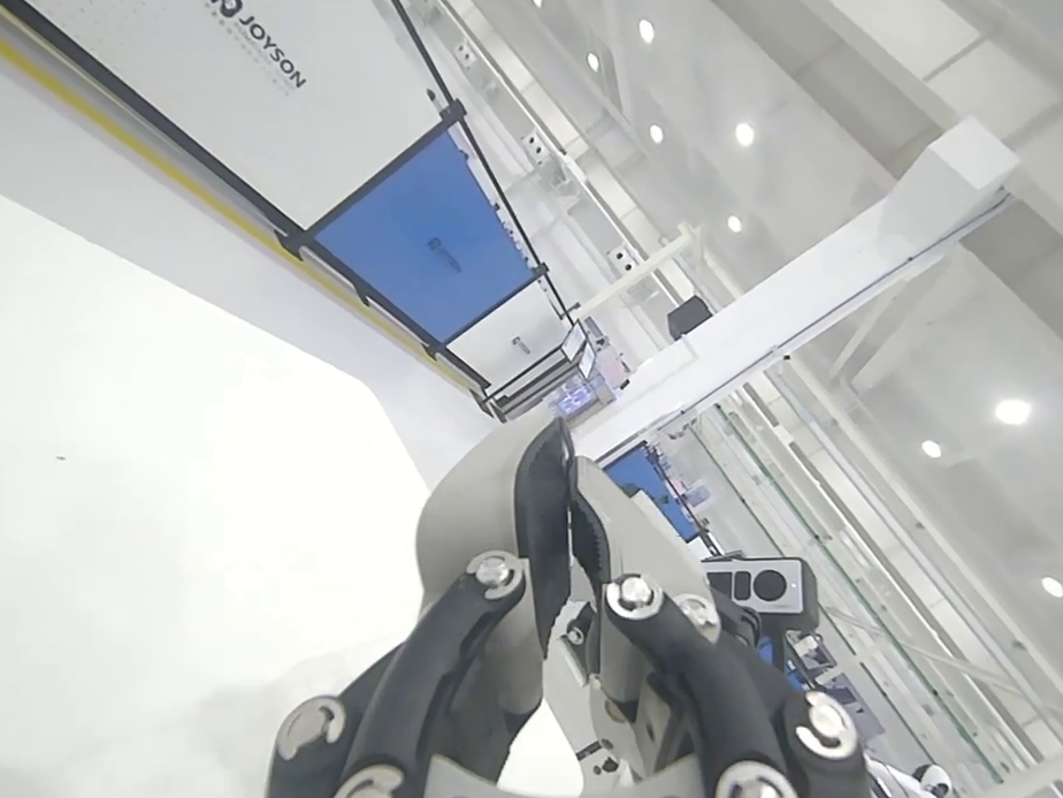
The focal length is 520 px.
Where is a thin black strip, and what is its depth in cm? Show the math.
Pixel: (418, 146)
Endpoints: (311, 238), (462, 105)
Apparent size = sqrt((462 - 311)**2 + (238 - 105)**2) = 201 px
Physical size ~ 94.3 cm
Distance from the camera = focal length * physical size / apparent size = 520 * 94.3 / 201 = 244.0 cm
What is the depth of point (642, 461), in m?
3.804
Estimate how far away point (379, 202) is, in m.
2.542
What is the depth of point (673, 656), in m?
0.081
